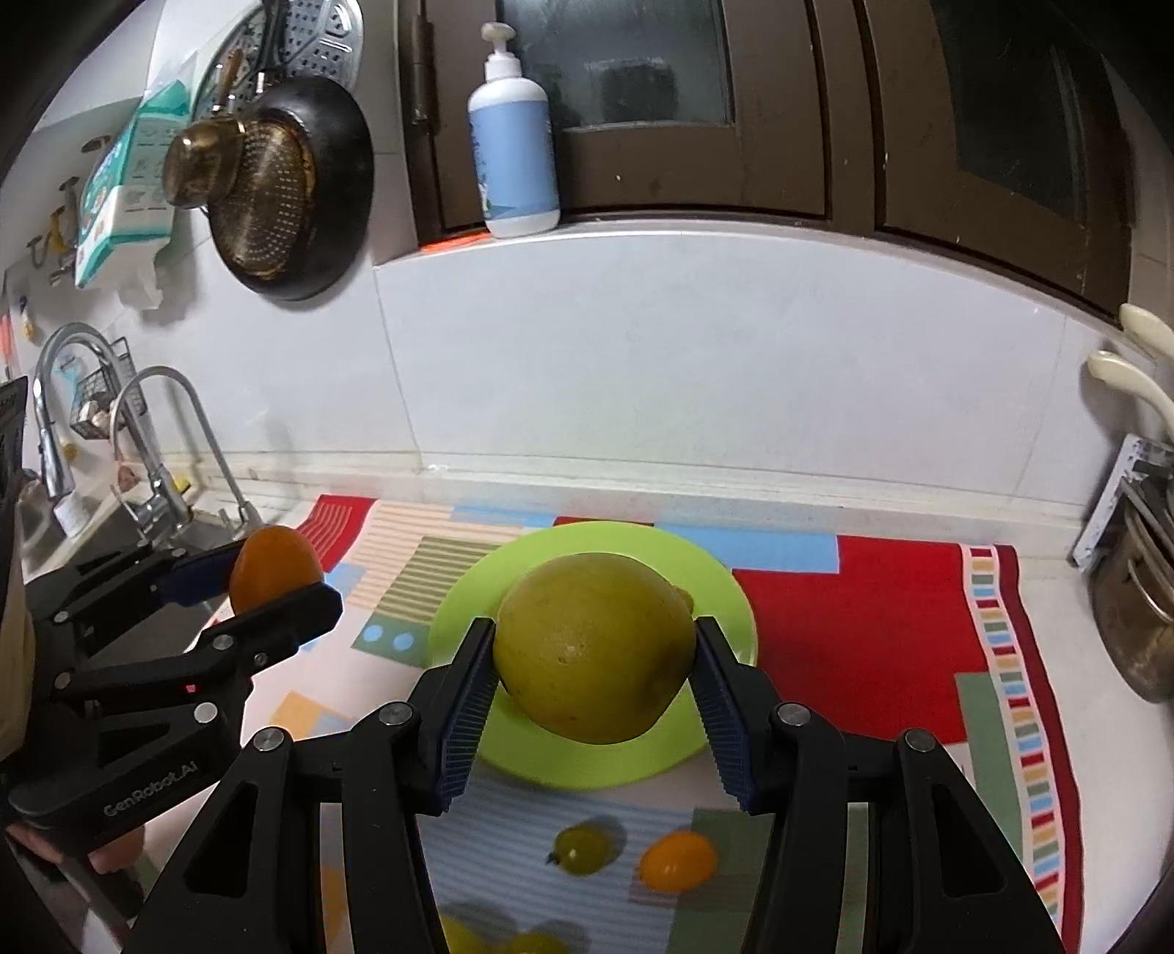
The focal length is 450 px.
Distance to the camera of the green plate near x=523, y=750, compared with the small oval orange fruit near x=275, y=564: farther.
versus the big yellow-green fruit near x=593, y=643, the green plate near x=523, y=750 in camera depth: farther
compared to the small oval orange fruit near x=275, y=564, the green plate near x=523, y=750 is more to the right in this shot.
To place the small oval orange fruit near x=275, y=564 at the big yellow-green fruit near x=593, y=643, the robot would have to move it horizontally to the right in the image.
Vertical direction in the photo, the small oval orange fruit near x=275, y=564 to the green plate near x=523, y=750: down.
